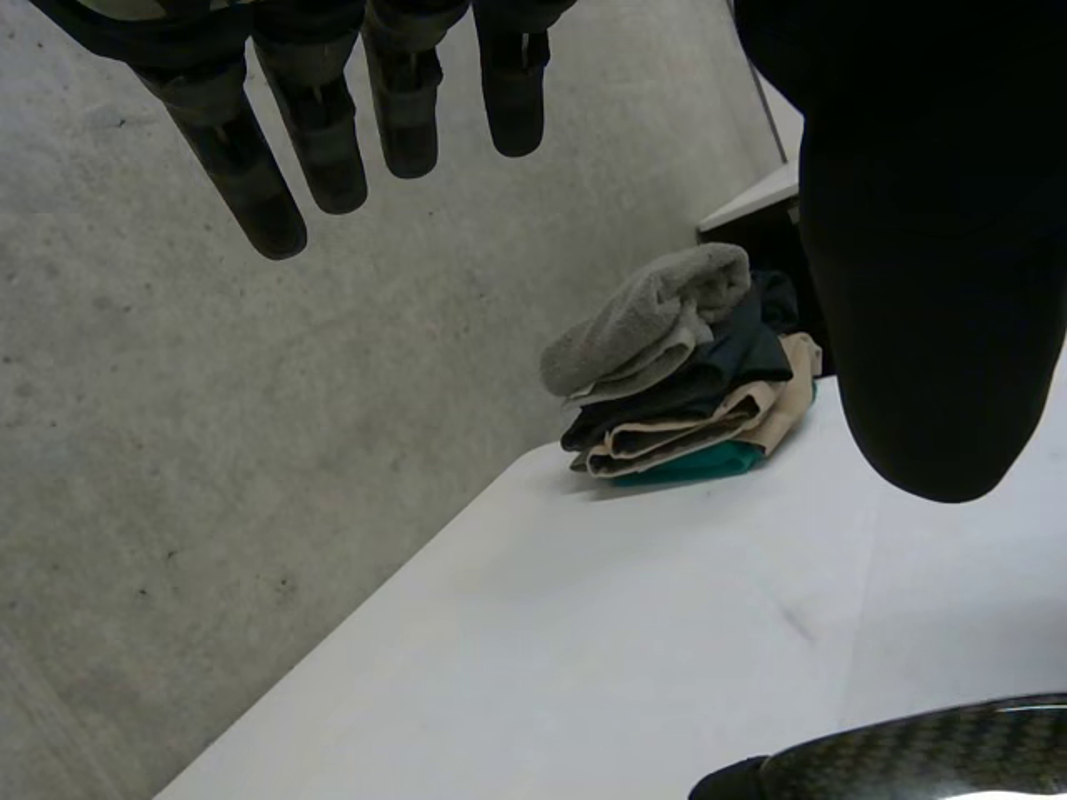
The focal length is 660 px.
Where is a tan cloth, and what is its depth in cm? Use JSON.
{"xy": [757, 412], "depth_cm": 57.5}
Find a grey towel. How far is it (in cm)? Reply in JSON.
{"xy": [691, 287], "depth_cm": 61.4}
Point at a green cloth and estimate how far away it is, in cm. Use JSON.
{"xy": [727, 459], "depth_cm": 61.4}
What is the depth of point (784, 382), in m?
0.599
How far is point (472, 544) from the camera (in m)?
0.767
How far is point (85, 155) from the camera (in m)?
0.622
